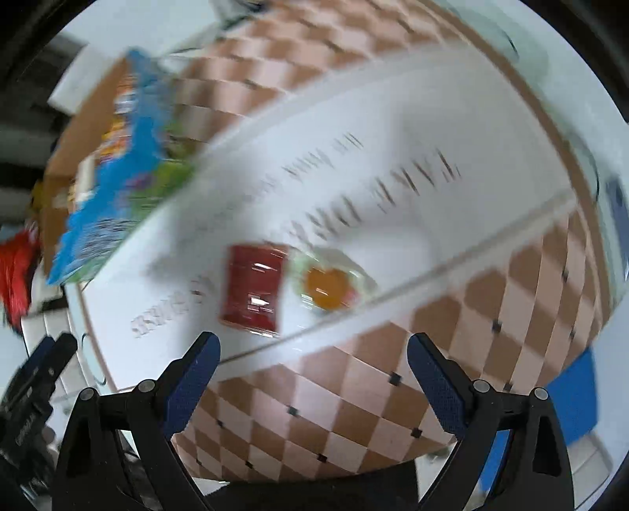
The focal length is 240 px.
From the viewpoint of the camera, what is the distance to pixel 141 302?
31.1 centimetres

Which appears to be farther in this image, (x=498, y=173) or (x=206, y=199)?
(x=206, y=199)

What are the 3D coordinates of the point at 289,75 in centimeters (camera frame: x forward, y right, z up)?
(24.7, -3.3, 25.5)

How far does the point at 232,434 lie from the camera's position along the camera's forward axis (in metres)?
0.28

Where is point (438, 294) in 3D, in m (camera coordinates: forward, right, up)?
(0.218, 0.124, -0.028)

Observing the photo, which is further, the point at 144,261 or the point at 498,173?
the point at 144,261

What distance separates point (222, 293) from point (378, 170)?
0.22 metres

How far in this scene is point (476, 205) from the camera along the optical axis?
0.21 m

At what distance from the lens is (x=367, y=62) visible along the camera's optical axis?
0.735ft

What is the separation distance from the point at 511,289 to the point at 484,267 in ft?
0.15

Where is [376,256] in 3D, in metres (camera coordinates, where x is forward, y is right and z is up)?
(0.234, 0.061, 0.011)

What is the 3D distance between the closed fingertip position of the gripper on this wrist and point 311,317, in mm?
122

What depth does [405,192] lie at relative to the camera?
22.5cm

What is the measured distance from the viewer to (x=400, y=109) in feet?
0.72

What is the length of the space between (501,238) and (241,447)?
438 millimetres

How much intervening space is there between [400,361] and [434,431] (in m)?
0.11

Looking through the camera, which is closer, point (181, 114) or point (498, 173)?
point (498, 173)

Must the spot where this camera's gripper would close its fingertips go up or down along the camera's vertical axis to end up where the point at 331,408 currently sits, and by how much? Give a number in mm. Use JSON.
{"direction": "down", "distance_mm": 128}

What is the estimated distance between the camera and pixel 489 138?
0.647 feet

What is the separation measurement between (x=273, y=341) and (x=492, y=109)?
0.40 m

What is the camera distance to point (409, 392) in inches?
8.82

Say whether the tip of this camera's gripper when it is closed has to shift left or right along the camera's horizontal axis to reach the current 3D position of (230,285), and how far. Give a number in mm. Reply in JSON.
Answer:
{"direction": "left", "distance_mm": 94}

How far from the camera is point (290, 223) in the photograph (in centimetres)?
25.3

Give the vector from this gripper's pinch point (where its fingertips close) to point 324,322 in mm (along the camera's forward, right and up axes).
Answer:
(118, 10, -22)

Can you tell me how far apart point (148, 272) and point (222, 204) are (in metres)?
0.17
